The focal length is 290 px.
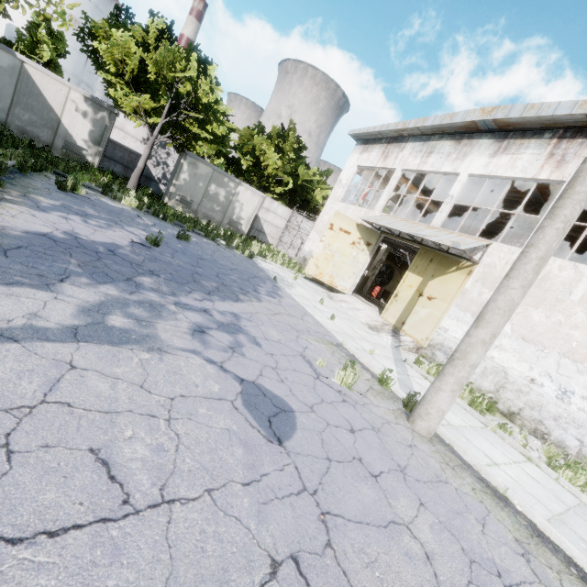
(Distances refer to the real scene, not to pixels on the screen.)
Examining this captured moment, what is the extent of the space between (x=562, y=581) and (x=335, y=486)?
10.1 feet

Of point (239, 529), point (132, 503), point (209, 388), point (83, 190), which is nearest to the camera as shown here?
point (132, 503)

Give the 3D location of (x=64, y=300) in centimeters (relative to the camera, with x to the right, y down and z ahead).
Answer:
(-301, 9, 386)

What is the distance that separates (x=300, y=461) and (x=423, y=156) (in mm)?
16739

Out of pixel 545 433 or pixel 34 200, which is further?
pixel 545 433

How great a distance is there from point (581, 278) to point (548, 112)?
6347 millimetres

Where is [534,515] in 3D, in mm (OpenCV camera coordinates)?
(3576, 3304, 4359)

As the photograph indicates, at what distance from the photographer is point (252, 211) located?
20.0 m

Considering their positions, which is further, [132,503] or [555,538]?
[555,538]

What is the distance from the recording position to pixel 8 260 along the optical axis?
4109mm

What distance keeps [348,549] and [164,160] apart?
2251cm

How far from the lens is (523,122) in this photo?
11.6 m

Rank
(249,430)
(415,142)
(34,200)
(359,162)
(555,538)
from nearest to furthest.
(249,430) < (555,538) < (34,200) < (415,142) < (359,162)

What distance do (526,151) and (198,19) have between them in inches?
3350

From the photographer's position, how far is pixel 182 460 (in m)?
2.53

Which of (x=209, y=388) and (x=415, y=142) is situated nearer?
(x=209, y=388)

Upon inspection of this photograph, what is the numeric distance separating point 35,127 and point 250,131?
44.8 feet

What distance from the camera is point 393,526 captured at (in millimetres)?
2982

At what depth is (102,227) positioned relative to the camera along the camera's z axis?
7594 millimetres

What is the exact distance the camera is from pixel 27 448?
204 centimetres

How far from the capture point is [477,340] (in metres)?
5.02

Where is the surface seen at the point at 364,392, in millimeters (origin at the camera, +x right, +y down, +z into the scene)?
(1397, 1938, 5770)

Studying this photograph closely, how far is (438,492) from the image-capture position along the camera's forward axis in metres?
3.93
